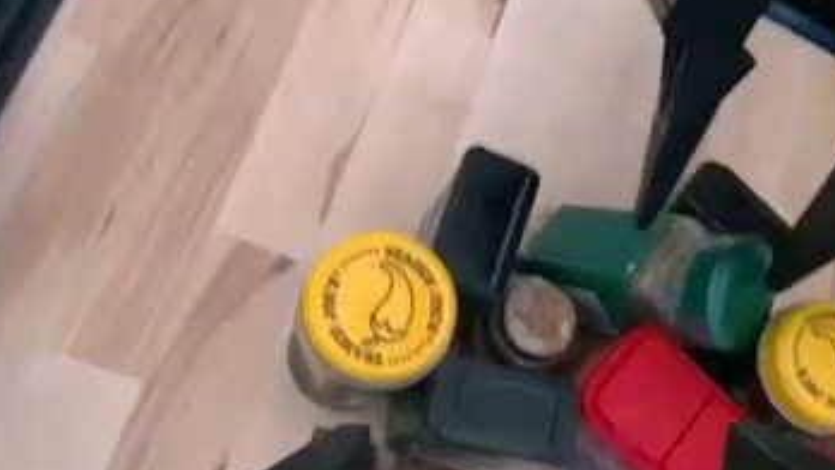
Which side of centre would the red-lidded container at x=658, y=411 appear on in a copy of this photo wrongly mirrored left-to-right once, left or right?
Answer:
Left
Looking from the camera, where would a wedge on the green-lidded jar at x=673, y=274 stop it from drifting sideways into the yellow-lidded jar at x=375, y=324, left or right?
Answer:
Left
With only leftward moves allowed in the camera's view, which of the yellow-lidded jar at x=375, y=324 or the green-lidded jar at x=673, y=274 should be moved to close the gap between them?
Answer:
The green-lidded jar
